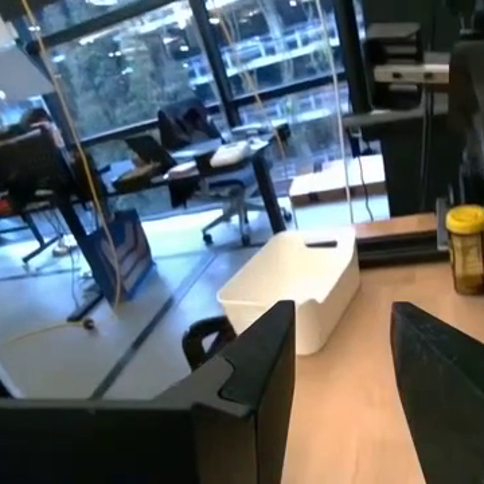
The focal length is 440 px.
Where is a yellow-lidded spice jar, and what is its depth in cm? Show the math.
Pixel: (468, 217)
Edges: (467, 205), (467, 293)
Span in the image = 293 - 205 = 88 px
Real span ≈ 11.1 cm
Distance from the camera = focal length * real span / span in the image = 440 * 11.1 / 88 = 55.5 cm
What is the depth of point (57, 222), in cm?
372.1
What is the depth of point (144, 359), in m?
2.154
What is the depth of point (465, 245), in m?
0.521
